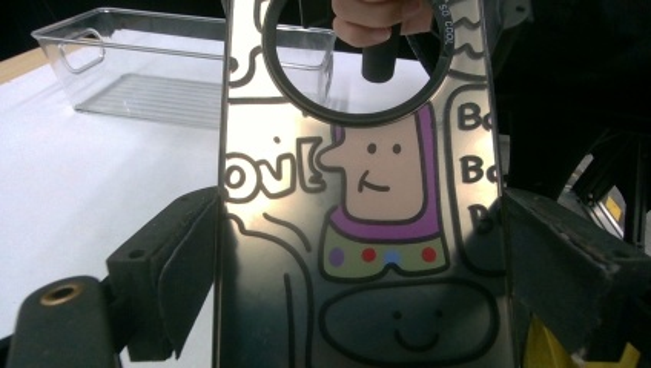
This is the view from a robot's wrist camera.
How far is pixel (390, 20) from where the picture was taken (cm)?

That's 18.2cm.

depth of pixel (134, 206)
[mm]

241mm or so.

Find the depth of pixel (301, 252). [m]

Roughly 0.080m from the viewpoint.

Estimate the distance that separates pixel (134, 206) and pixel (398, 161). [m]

The distance is about 0.223m.

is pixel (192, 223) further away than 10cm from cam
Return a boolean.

false

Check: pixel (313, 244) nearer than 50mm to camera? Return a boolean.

false

